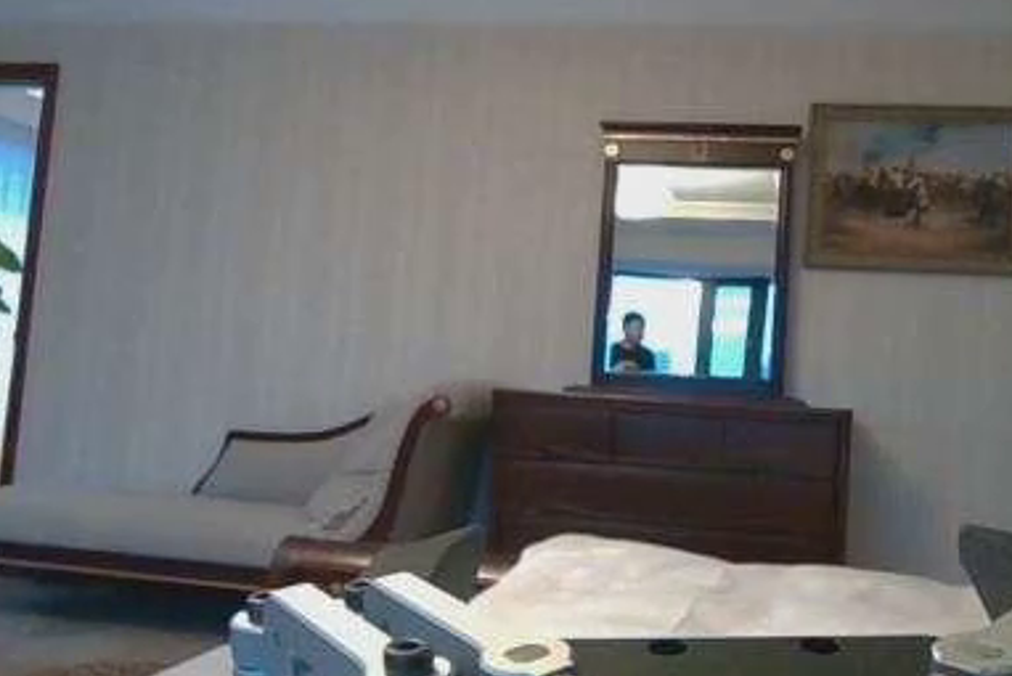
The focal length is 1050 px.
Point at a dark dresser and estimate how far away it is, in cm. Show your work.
Pixel: (719, 478)
Edges: (494, 473), (846, 477)
Size in the image = √((846 - 494)² + (477 - 473)²) = 352 px
Physical size ≈ 111.6 cm
Depth = focal length × physical size / size in the image = 1050 × 111.6 / 352 = 332.9 cm
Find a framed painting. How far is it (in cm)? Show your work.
Pixel: (923, 189)
Edges: (918, 269), (923, 107)
Size in the image = √((923 - 918)² + (269 - 107)²) = 162 px
Physical size ≈ 58.3 cm
Depth = focal length × physical size / size in the image = 1050 × 58.3 / 162 = 377.9 cm
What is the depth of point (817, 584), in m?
1.548
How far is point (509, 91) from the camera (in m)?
3.958
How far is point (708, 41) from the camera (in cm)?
387.2
